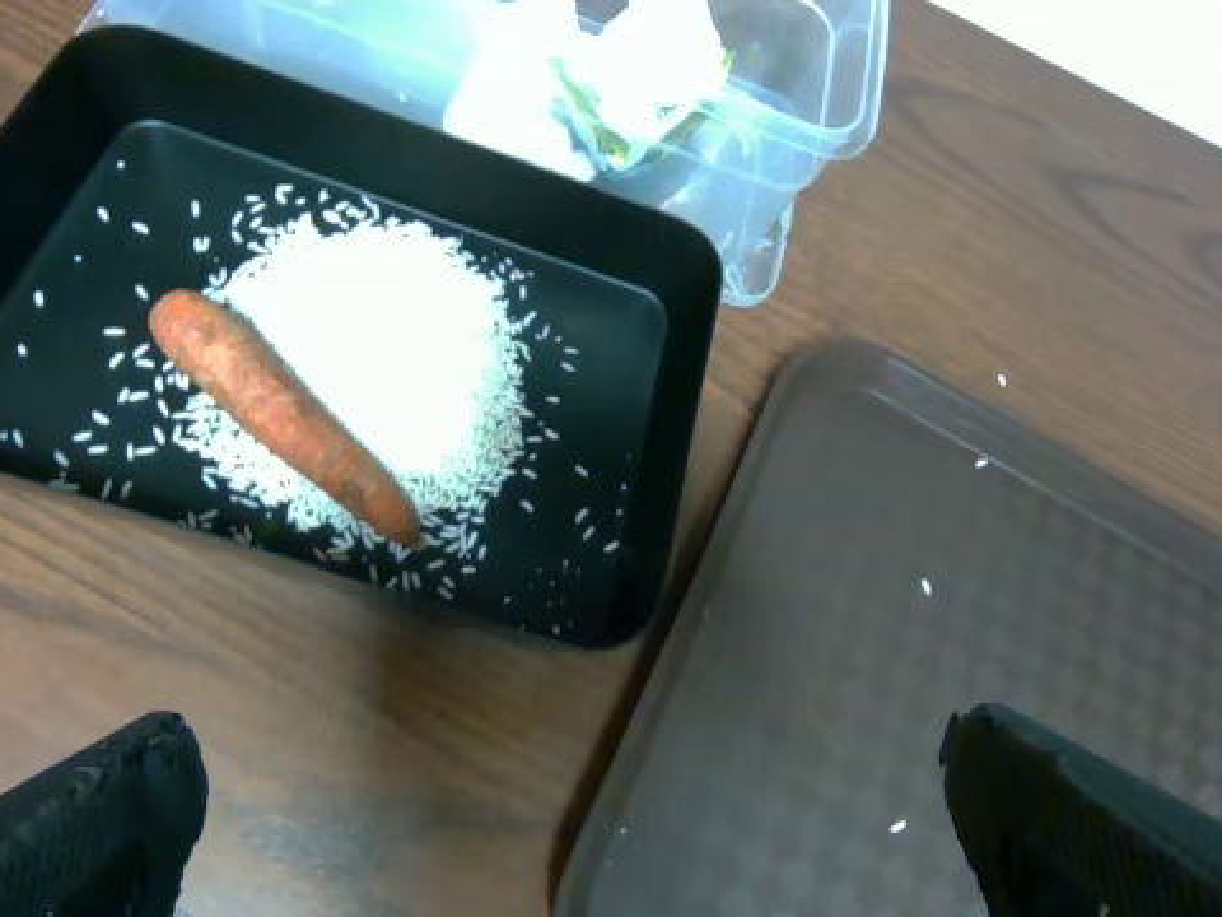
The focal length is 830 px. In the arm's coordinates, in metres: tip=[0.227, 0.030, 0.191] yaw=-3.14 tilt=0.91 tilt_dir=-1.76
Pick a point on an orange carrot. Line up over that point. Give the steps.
Orange carrot: at (210, 340)
Going straight down, the gripper lands at: (414, 806)
Gap right in the image ~ -0.088 m
Gap up in the image ~ 0.150 m
Image right, in the arm's axes = (cos(yaw), sin(yaw)) = (cos(-3.14), sin(-3.14)) = (-1.000, -0.002)
Image up, in the arm's axes = (-sin(yaw), cos(yaw)) = (0.002, -1.000)
Move = gap right * image right + gap up * image up = -0.088 * (-1.000, -0.002) + 0.150 * (0.002, -1.000) = (0.088, -0.150) m
Goal = tip + move = (0.227, 0.030) + (0.088, -0.150) = (0.315, -0.120) m
Length of the move = sqrt(0.088**2 + (-0.150)**2) = 0.174 m
Lined up before the move (within 0.02 m)? 0.174 >= 0.02, so no
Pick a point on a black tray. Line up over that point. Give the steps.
Black tray: at (151, 126)
Going straight down, the gripper lands at: (414, 806)
Gap right in the image ~ -0.138 m
Gap up in the image ~ 0.269 m
Image right, in the arm's axes = (cos(yaw), sin(yaw)) = (cos(-3.14), sin(-3.14)) = (-1.000, -0.002)
Image up, in the arm's axes = (-sin(yaw), cos(yaw)) = (0.002, -1.000)
Move = gap right * image right + gap up * image up = -0.138 * (-1.000, -0.002) + 0.269 * (0.002, -1.000) = (0.139, -0.269) m
Goal = tip + move = (0.227, 0.030) + (0.139, -0.269) = (0.366, -0.239) m
Length of the move = sqrt(0.139**2 + (-0.269)**2) = 0.303 m
Lined up before the move (within 0.02 m)? 0.303 >= 0.02, so no
